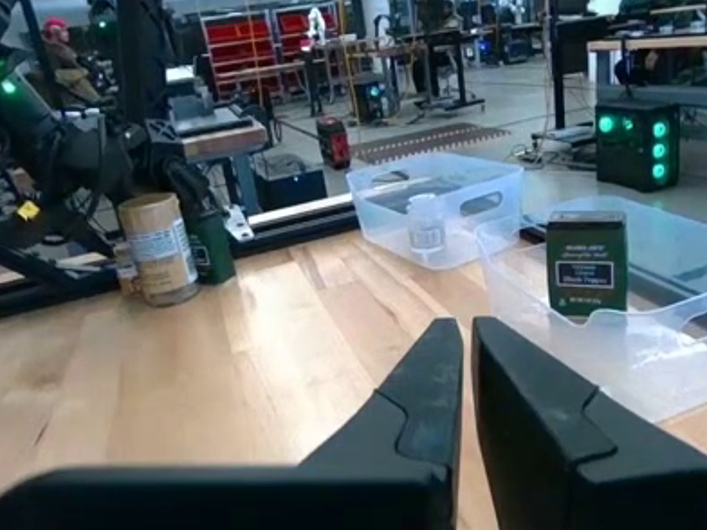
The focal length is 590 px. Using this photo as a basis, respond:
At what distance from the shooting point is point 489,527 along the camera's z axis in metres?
0.291

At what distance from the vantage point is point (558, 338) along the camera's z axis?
368 mm

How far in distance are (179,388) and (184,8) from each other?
14.314 ft

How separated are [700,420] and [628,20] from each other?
143.82 inches

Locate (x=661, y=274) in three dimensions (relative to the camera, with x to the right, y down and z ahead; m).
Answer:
(0.242, 0.008, 0.438)

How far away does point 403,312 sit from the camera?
1.736 feet

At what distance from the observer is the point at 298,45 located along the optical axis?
14.752 feet

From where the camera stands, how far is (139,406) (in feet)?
1.524

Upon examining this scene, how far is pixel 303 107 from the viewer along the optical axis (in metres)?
4.593

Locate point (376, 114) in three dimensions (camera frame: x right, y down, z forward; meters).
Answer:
(0.190, -1.217, 4.681)

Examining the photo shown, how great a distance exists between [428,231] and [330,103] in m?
4.304

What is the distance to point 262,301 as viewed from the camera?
0.612 meters

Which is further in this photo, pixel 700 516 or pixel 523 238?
pixel 523 238

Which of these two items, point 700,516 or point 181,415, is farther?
point 181,415

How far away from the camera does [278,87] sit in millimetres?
4479

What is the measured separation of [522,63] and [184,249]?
5003 mm

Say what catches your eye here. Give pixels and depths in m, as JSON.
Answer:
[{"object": "dark block", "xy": [587, 264], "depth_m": 0.439}]

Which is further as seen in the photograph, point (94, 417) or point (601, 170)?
point (601, 170)
